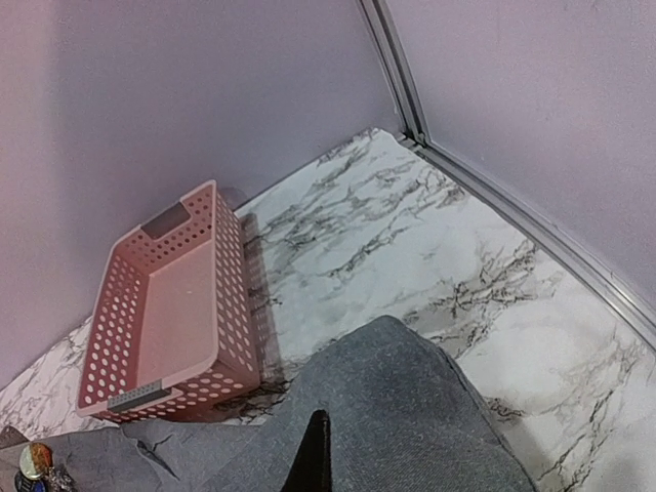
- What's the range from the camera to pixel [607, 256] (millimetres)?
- 291 mm.
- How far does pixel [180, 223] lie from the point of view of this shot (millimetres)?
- 483 mm.
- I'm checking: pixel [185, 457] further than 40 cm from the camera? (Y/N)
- N.
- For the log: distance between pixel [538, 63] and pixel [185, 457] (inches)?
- 19.2 in.
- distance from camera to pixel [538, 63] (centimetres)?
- 24.6 cm.
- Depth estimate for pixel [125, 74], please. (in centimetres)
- 36.5 cm.
